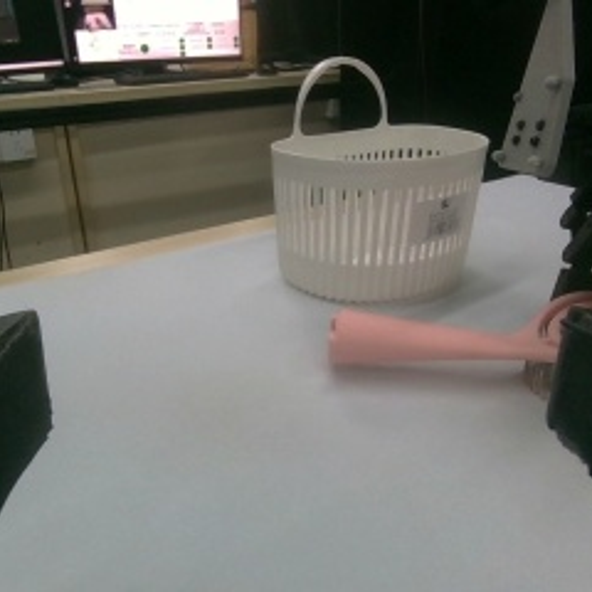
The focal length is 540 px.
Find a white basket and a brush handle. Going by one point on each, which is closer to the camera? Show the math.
White basket: at (376, 186), depth ≈ 32.9 cm
Brush handle: at (373, 339), depth ≈ 28.3 cm
Compare the depths: 28.3 < 32.9
Closer: brush handle
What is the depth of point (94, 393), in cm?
29.0
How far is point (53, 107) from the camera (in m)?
1.34
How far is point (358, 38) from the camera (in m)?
1.36
